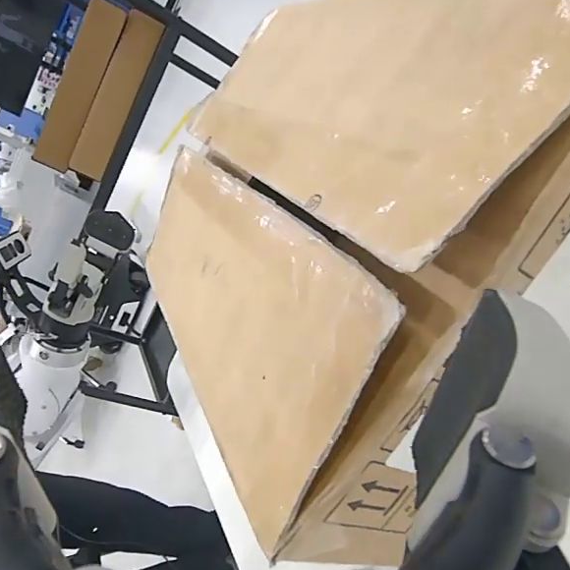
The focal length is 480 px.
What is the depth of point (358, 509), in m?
0.183
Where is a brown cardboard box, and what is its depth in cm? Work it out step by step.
Position in the image: (102, 23)
Edge pixels: (48, 165), (111, 3)
Span in pixels = sqrt((111 - 48)**2 + (165 - 3)**2) = 174 px
True span ~ 29.7 cm
Depth = focal length * true span / span in pixels = 480 * 29.7 / 174 = 81.9 cm
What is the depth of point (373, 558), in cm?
20.5
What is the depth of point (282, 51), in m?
0.313
